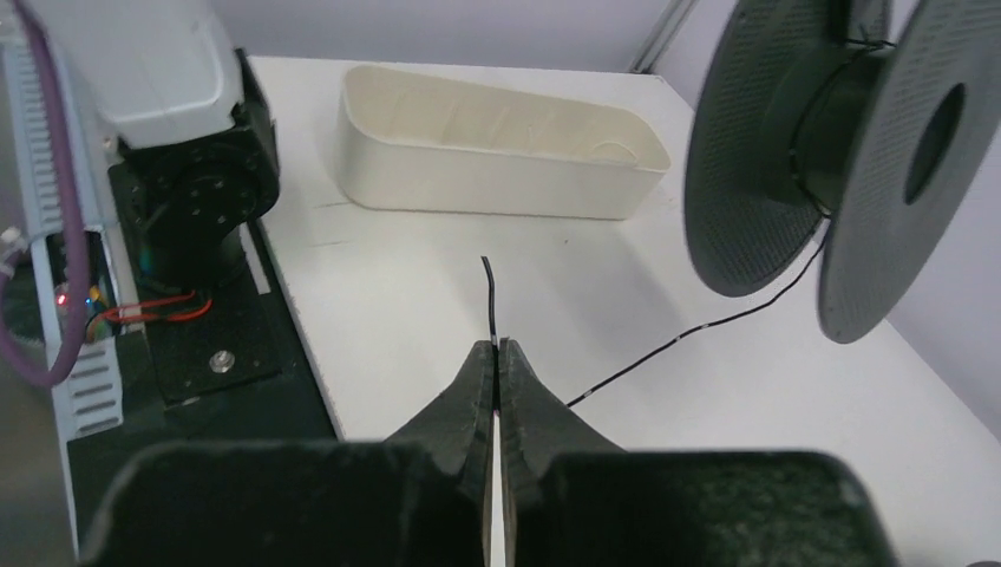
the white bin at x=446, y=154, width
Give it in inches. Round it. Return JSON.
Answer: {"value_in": 5}
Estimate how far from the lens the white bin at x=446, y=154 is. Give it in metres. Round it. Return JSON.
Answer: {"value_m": 0.42}
